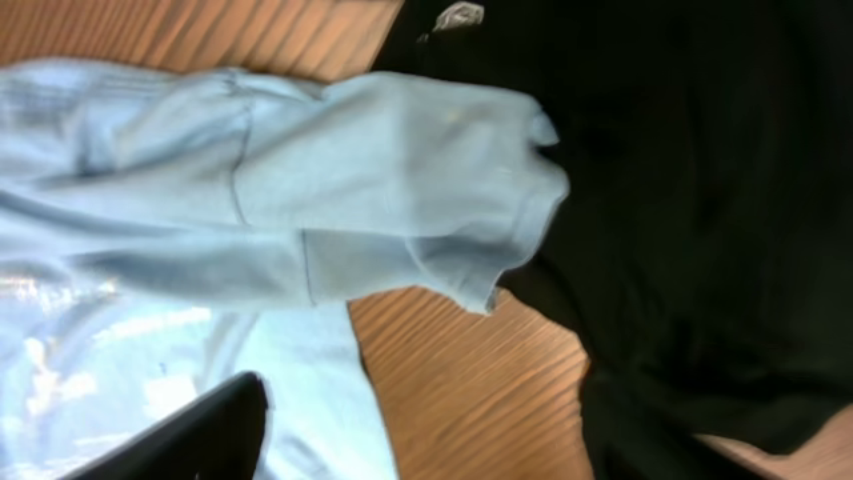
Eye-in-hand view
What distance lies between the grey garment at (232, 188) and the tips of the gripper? 17.2 cm
